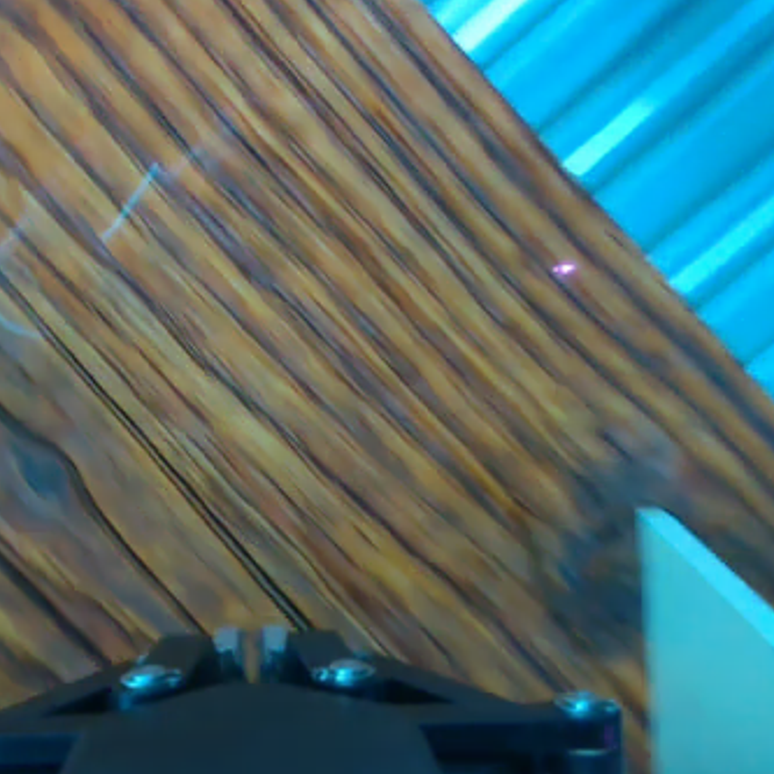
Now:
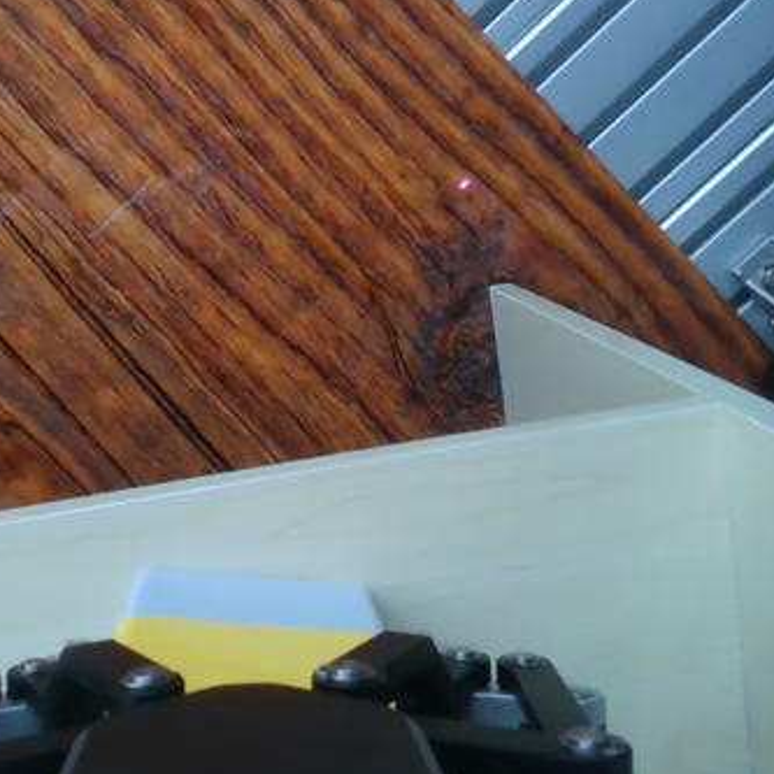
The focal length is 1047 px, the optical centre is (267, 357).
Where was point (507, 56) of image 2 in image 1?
[674, 283]
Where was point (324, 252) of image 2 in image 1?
[472, 476]
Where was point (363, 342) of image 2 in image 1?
[506, 565]
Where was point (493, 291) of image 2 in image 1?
[647, 520]
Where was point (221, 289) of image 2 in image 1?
[364, 511]
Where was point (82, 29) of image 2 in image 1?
[234, 257]
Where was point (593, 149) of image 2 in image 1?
[758, 377]
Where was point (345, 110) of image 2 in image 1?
[501, 338]
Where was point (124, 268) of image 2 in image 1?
[266, 491]
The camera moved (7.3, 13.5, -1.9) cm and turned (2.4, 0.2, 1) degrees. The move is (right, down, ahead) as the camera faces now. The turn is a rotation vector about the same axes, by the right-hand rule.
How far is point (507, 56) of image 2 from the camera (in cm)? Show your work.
Match in image 1: (674, 283)
Lens distortion: small
Without the rotation = (674, 283) rotated by (-2.4, -0.2, -1) degrees = (668, 320)
Parallax in y = 320 - 56 = 264 px
Pixels from centre = 320 - 357 = -37 px
Depth = (focal length * move down - pixels from centre * move ahead) / parallax = (1047 * 13.5 - (-37) * (-1.9)) / 264 = (14134.5 - 70.3) / 264 = 14064.2 / 264 = 53.3 cm
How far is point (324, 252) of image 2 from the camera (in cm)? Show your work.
Match in image 1: (472, 476)
Lens distortion: small
Without the rotation = (472, 476) rotated by (-2.4, -0.2, -1) degrees = (472, 517)
Parallax in y = 517 - 252 = 265 px
Pixels from centre = 517 - 357 = 160 px
Depth = (focal length * move down - pixels from centre * move ahead) / parallax = (1047 * 13.5 - 160 * (-1.9)) / 265 = (14134.5 - (-304)) / 265 = 14438.5 / 265 = 54.5 cm
